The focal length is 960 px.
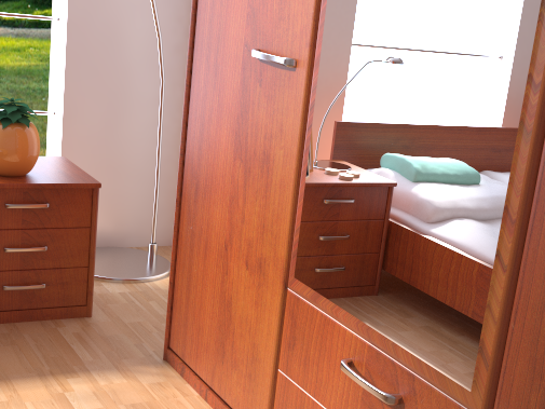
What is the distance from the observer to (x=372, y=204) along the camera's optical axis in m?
1.78

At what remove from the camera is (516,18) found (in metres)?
1.44

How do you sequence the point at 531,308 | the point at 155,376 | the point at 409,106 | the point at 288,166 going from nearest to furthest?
the point at 531,308 → the point at 409,106 → the point at 288,166 → the point at 155,376

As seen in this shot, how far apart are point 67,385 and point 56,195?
61 cm

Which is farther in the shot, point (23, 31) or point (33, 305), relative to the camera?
point (23, 31)

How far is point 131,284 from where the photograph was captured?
332 centimetres

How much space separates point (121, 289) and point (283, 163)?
1.34 m

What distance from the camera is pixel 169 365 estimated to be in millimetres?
2674

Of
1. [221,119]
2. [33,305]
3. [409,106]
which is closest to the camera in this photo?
[409,106]

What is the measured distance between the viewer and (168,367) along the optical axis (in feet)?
8.72

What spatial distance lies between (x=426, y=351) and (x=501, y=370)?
18cm

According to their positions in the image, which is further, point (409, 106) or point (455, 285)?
point (409, 106)

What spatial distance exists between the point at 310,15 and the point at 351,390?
0.76 m

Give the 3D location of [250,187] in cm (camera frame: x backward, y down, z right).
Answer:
(-223, -4, -5)

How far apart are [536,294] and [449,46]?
0.44 m

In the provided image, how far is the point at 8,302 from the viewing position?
9.33ft

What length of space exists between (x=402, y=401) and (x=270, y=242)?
56 centimetres

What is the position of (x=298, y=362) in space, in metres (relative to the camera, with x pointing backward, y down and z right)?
(-2.06, 0.34, 0.06)

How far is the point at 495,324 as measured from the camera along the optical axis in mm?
1494

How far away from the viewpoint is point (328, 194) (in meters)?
1.92

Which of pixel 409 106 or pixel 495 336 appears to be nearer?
pixel 495 336

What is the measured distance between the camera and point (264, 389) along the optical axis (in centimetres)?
218

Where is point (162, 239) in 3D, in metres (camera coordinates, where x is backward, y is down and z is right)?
(-3.81, 0.14, -0.43)
